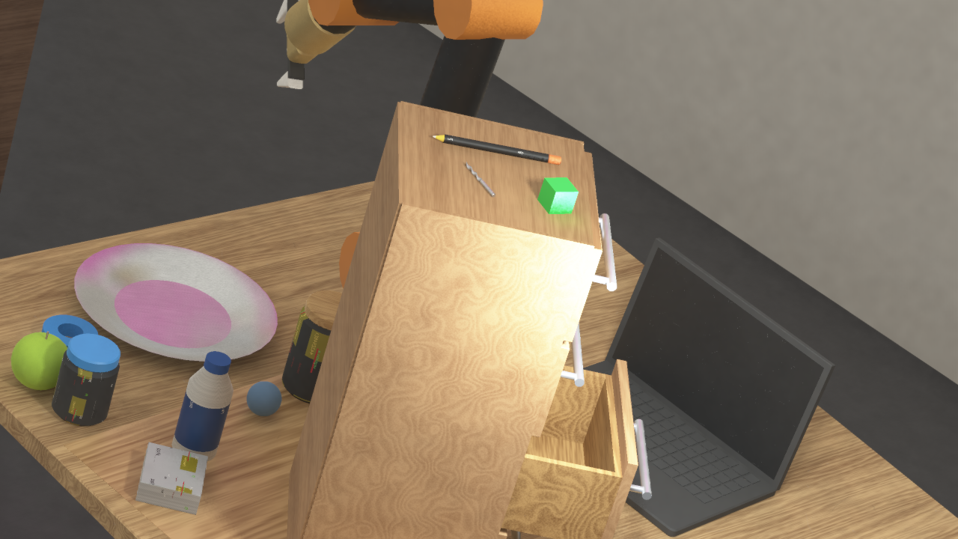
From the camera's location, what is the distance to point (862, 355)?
6.669 meters

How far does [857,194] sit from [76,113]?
1.505m

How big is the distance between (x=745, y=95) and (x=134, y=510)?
119.02 inches

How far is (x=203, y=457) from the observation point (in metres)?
4.101

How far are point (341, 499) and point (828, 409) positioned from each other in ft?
8.785

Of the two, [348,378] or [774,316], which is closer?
[348,378]

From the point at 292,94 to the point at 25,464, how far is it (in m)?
1.494

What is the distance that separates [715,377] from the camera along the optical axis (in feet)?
14.582

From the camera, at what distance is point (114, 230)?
633.1 cm

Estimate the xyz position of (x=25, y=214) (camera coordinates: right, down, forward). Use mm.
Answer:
(-820, -99, 6298)

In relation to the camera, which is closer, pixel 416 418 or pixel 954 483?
pixel 416 418

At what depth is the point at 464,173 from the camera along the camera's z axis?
3807 mm

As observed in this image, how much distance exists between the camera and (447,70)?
4.146 metres

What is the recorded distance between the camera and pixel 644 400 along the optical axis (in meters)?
4.496

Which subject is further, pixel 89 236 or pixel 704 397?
pixel 89 236

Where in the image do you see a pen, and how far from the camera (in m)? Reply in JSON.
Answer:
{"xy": [499, 149], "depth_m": 3.860}

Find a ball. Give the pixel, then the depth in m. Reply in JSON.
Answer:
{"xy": [263, 398], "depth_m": 4.229}

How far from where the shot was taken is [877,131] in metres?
6.651

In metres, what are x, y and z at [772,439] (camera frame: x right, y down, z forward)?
(0.370, 0.215, 4.398)
